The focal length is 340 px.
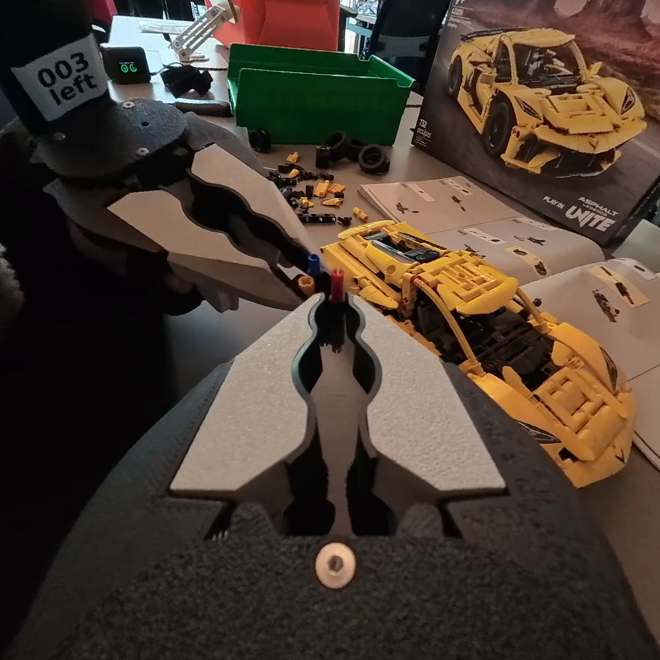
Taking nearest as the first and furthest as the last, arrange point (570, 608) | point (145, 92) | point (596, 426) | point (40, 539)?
point (570, 608) → point (40, 539) → point (596, 426) → point (145, 92)

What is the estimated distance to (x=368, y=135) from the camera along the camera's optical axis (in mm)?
603

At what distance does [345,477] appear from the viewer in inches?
7.94

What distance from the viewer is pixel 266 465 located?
68 millimetres

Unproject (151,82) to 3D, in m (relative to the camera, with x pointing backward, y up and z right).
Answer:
(-0.766, 0.543, -0.388)

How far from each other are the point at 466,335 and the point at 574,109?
0.384m

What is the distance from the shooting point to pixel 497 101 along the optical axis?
1.579ft

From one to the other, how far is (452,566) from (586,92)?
552 millimetres

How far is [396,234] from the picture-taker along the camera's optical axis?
0.299 m

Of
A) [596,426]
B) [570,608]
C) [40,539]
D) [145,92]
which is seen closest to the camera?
[570,608]

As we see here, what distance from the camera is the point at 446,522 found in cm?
5.9

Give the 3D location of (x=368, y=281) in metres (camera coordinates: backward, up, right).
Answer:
(-0.262, 0.037, 0.032)

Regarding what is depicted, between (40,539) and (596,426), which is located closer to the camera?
(40,539)

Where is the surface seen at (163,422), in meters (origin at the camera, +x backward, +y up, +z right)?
(-0.079, -0.022, -0.038)

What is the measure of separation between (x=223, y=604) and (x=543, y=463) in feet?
0.205

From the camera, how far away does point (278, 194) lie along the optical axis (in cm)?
17.3

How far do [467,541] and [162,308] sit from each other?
0.259 metres

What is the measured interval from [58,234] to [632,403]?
40.1 cm

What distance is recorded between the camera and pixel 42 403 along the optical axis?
0.200 meters

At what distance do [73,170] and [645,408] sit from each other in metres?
0.395

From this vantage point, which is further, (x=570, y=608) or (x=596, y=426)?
(x=596, y=426)

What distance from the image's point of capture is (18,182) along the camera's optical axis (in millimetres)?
219
